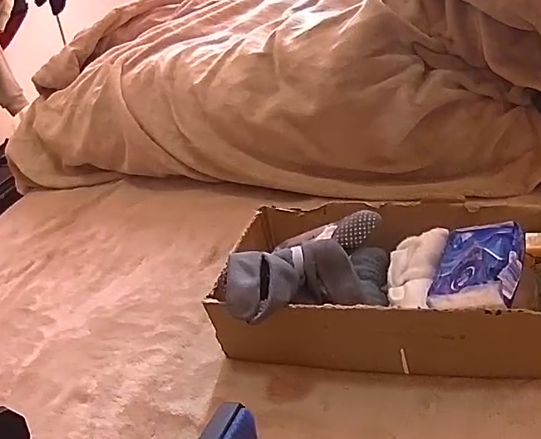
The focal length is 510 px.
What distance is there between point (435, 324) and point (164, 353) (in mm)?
236

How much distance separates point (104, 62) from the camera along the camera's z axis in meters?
0.815

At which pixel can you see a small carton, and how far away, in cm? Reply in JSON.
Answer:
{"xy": [539, 246], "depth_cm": 34.4}

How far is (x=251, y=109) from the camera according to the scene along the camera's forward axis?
594 millimetres

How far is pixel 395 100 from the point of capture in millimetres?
503

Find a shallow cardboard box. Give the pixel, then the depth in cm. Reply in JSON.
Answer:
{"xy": [395, 341], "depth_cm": 31.6}

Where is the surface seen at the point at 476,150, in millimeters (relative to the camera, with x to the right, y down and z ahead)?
(211, -75, 502)

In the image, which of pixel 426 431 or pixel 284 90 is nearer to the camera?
pixel 426 431

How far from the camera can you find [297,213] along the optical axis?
1.450 ft

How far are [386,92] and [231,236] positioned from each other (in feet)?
0.734

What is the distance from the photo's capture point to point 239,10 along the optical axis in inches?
33.41

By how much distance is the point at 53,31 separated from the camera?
202.5 cm

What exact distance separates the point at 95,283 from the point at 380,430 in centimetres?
37.6

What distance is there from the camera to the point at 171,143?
68.6 cm

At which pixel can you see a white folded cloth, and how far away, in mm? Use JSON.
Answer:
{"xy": [415, 269], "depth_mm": 343}

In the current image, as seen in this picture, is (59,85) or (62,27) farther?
(62,27)

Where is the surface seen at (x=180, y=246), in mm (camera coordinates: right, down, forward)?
(-103, 28, 578)

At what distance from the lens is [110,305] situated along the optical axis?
511 millimetres

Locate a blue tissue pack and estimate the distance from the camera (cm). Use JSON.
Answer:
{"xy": [483, 260], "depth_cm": 30.3}

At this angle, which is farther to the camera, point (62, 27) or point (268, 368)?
point (62, 27)

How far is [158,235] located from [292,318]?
32.0 centimetres
